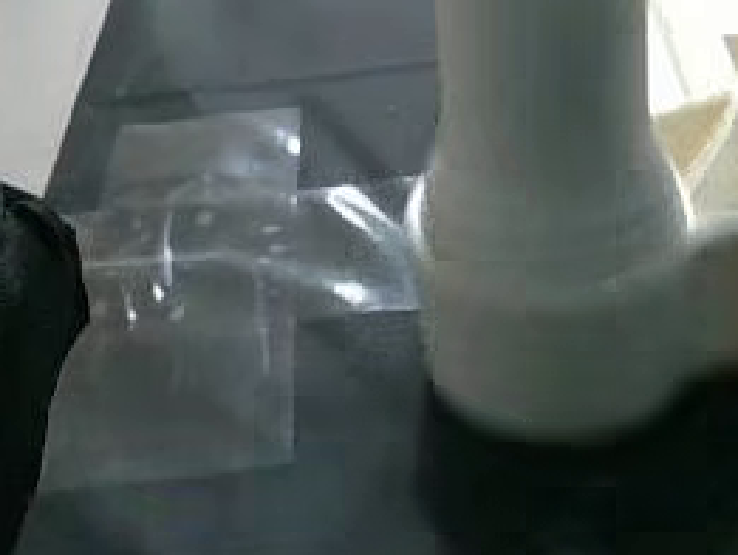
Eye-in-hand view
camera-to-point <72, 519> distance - 21 cm
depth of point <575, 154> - 18 cm
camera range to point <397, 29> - 36 cm
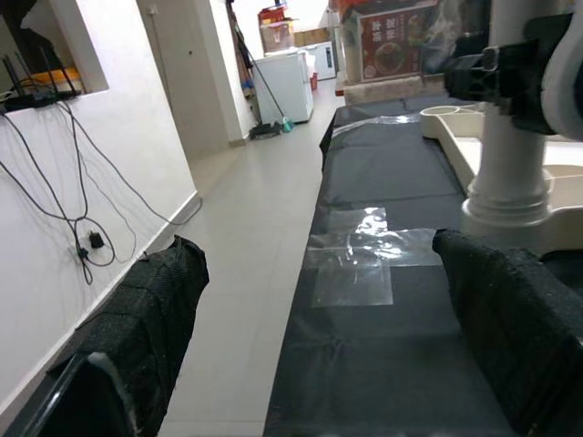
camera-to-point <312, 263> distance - 29 cm
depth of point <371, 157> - 49 cm
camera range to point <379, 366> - 19 cm
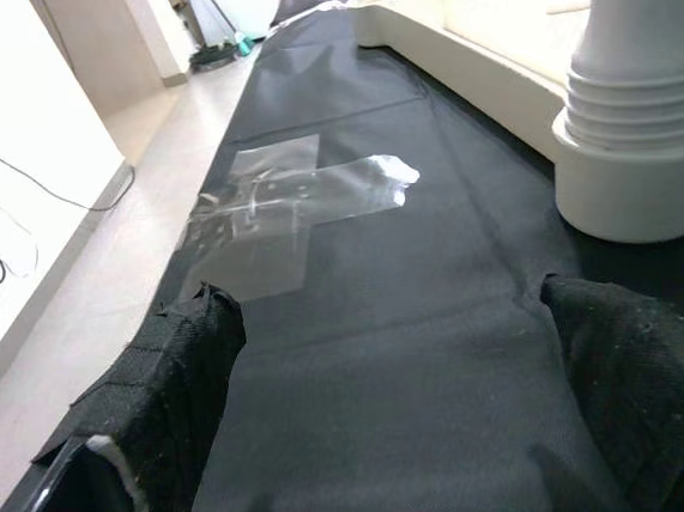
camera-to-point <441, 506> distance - 11 cm
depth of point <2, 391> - 127 cm
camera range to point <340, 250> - 19 cm
